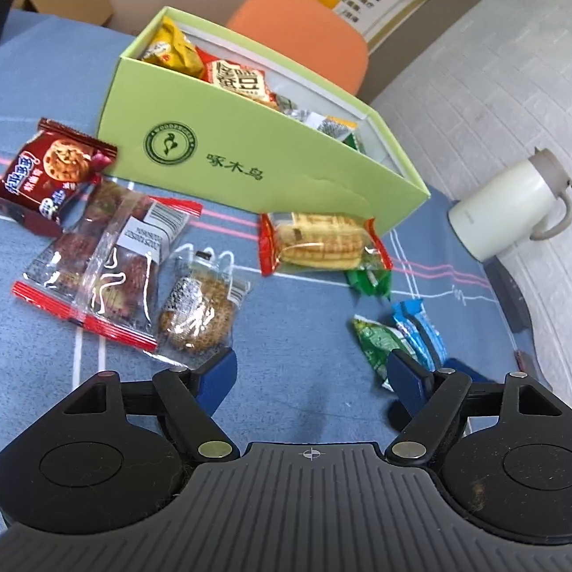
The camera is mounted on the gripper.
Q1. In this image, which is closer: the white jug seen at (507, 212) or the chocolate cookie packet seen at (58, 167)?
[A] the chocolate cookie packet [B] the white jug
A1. [A]

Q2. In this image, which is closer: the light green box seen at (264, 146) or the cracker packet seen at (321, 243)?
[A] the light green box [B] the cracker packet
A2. [A]

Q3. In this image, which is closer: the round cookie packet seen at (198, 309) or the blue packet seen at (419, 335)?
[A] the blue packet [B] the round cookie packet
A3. [B]

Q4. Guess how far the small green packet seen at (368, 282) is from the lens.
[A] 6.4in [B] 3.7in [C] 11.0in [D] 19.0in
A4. [C]

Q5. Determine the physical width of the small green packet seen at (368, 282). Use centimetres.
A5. 2.3cm

